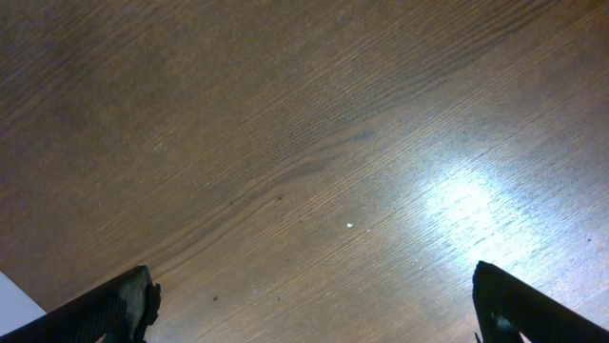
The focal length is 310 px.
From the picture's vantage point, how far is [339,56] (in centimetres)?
25.3

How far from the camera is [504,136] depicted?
27.7cm

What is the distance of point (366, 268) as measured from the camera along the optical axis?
29.7cm

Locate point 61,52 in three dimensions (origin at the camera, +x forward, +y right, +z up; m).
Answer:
(0.239, -0.188, 0.092)

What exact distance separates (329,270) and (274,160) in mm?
118

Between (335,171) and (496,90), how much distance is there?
157mm

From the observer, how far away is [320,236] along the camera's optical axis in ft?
0.938

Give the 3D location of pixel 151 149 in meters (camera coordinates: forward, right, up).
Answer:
(0.259, -0.126, 0.018)

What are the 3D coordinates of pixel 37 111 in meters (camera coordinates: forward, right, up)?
(0.247, -0.213, 0.047)

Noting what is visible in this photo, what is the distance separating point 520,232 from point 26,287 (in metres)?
0.467

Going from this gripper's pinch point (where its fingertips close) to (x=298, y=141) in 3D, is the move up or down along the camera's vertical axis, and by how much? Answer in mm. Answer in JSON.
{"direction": "up", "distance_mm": 59}

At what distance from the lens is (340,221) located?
28.4 centimetres

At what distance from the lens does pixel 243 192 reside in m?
0.272

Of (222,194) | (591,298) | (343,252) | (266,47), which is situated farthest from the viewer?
(591,298)

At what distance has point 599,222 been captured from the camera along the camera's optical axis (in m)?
0.303

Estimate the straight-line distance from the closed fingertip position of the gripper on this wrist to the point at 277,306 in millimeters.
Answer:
227

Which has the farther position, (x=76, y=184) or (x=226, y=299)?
(x=226, y=299)

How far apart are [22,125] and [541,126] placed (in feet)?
1.460

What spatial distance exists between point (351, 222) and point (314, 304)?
0.091m

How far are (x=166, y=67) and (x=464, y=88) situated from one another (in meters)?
0.251

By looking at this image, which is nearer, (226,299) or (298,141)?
(298,141)

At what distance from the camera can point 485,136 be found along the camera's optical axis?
0.904ft

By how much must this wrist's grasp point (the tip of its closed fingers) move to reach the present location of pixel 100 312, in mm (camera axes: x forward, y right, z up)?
(-25, -46, 2)

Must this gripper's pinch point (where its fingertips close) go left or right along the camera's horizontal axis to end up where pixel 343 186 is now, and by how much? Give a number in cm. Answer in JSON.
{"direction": "right", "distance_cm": 3.8}

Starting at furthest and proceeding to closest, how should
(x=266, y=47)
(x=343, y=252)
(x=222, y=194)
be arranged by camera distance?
(x=343, y=252) → (x=222, y=194) → (x=266, y=47)

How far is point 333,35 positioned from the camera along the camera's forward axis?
0.820ft

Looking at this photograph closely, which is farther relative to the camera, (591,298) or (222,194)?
(591,298)
